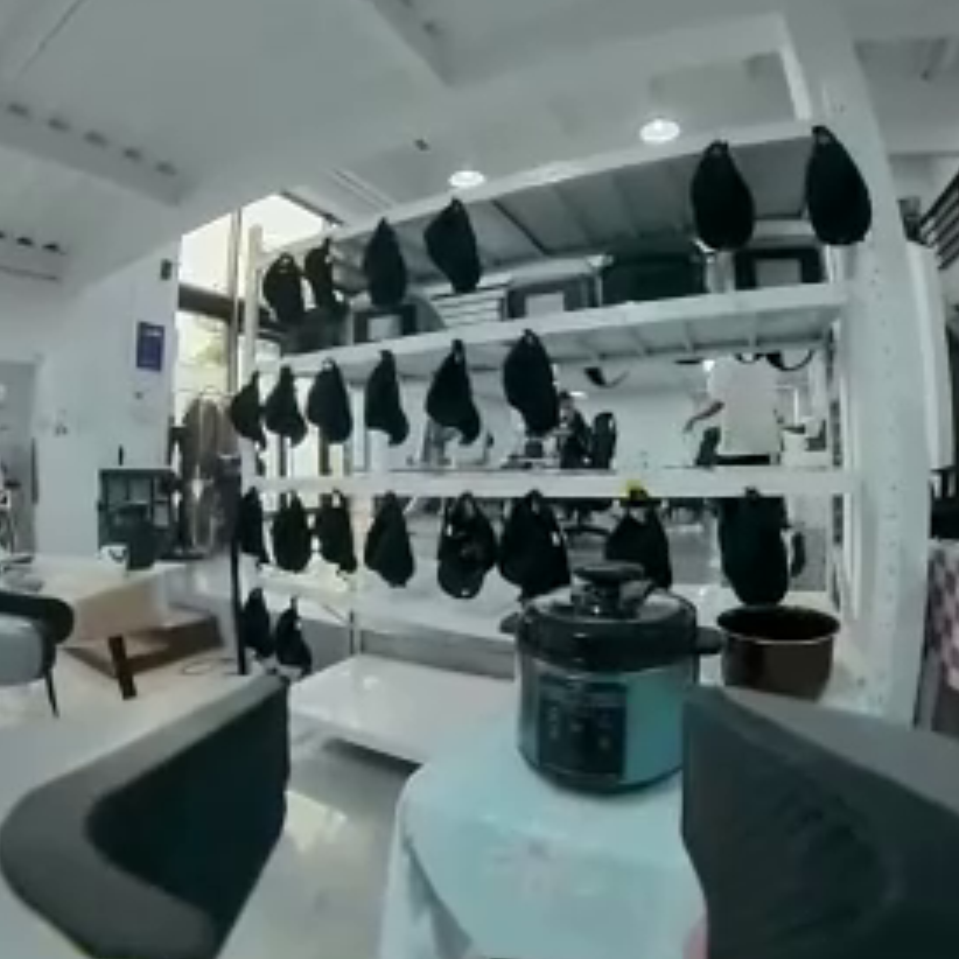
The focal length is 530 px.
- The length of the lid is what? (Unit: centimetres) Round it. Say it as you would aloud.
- twenty-two centimetres
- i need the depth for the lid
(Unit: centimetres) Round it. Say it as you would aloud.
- sixty-three centimetres
